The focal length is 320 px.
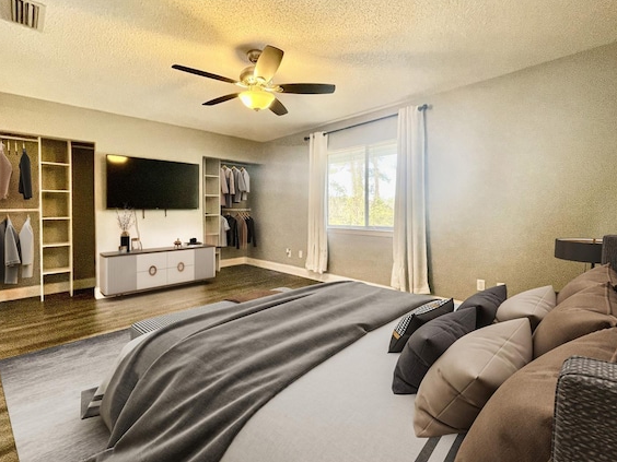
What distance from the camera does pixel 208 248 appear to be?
5.07 m

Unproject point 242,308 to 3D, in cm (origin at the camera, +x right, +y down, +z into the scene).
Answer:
(-37, 44, 182)

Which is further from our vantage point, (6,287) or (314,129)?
(314,129)

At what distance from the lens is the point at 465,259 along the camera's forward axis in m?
3.60

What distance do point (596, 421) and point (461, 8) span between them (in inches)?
101

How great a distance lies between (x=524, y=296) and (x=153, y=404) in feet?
5.25

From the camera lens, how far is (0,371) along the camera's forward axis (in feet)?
7.21

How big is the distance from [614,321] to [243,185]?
5.75 m

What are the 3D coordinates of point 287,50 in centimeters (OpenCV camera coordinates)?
(-18, -157, 280)

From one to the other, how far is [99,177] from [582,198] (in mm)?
5554

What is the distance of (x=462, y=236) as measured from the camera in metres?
3.61

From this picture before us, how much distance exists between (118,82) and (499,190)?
4165 millimetres

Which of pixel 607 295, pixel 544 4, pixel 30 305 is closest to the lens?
pixel 607 295

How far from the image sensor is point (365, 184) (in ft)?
15.2

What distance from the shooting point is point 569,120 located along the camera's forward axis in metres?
2.88

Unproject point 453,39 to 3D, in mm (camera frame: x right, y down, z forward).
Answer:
(1172, -1546, 2593)

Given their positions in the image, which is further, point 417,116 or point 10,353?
point 417,116

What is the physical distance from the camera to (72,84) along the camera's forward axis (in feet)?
11.4

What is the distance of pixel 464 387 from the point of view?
0.79m

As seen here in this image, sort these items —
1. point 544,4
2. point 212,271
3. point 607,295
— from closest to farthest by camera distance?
1. point 607,295
2. point 544,4
3. point 212,271

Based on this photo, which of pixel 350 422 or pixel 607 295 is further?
pixel 607 295

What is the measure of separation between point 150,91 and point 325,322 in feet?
11.5

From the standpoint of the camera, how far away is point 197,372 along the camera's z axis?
46.9 inches
